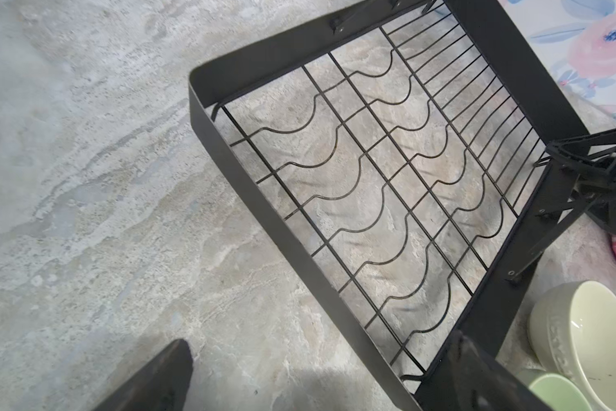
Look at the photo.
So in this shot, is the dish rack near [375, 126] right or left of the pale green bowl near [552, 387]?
left
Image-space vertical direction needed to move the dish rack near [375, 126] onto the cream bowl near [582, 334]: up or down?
down
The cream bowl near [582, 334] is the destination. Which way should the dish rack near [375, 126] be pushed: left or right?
right
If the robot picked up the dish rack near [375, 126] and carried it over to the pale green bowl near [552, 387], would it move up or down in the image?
down
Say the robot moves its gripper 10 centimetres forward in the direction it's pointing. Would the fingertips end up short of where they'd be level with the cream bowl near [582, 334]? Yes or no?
yes
